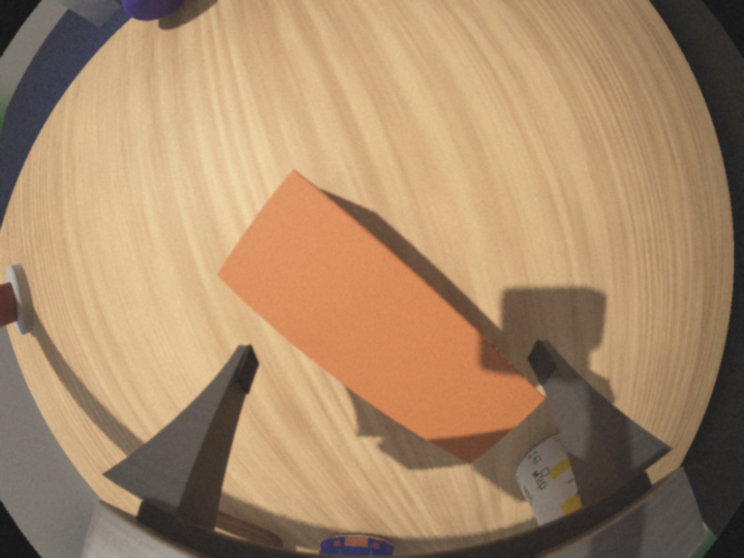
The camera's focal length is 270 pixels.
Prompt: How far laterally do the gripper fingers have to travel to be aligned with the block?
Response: 0.3 in to the left

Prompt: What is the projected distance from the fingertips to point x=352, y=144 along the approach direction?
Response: 2.4 in

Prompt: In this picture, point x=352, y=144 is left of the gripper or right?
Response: left

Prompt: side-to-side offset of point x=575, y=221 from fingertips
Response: 3.8 in to the right

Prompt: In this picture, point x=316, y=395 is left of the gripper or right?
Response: left

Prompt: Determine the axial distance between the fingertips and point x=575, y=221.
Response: 1.9 in

